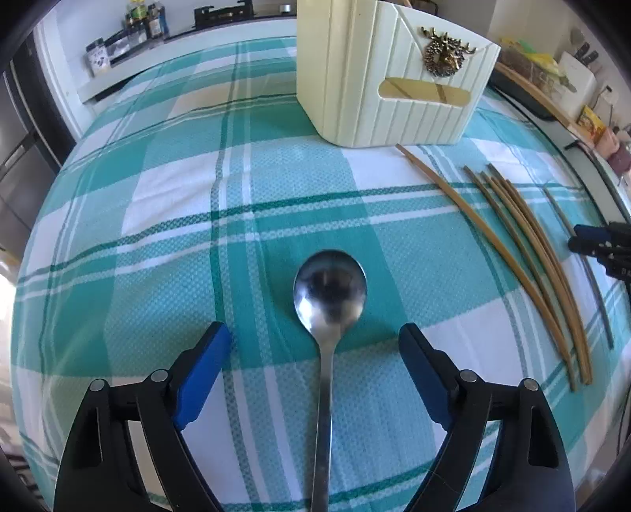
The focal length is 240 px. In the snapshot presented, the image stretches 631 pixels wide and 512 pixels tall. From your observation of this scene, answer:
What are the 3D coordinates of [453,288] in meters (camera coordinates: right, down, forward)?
(0.085, 0.017, 0.129)

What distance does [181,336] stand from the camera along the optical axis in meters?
0.111

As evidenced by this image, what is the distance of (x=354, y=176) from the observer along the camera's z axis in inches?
6.53

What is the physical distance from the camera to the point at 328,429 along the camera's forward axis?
0.305 feet

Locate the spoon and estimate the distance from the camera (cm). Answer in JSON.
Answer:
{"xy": [329, 299], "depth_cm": 11.4}

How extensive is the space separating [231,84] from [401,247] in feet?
0.975

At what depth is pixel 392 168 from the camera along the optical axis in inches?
6.80

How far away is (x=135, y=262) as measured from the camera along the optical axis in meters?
0.128

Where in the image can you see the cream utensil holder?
(391, 83)

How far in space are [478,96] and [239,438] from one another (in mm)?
303

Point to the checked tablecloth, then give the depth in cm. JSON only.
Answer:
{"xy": [166, 252], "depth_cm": 13.2}

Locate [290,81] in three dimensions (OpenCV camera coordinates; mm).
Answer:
(-29, -228, 247)

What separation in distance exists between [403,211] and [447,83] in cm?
11.6

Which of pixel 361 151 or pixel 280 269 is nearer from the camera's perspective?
pixel 280 269

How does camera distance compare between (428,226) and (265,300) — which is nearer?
(265,300)

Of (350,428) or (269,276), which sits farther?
(269,276)

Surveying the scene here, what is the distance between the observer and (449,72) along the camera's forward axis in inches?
4.68

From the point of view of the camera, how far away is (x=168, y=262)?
13.0cm

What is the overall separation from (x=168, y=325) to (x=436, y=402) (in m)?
0.131

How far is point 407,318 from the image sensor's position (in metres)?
0.121
